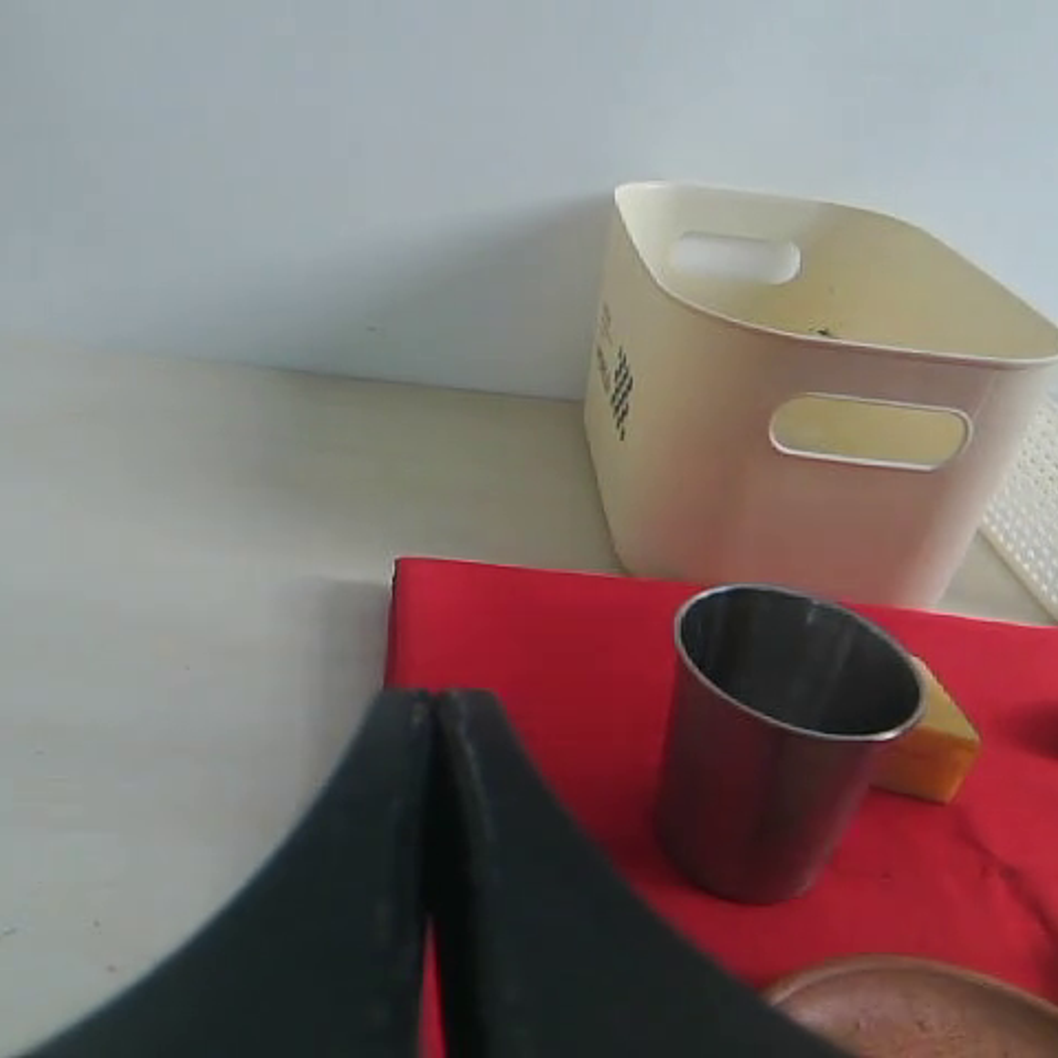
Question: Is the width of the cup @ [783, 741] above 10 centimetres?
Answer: no

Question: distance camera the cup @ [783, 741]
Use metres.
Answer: around 0.311 metres

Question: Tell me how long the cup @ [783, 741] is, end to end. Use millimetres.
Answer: around 96 millimetres

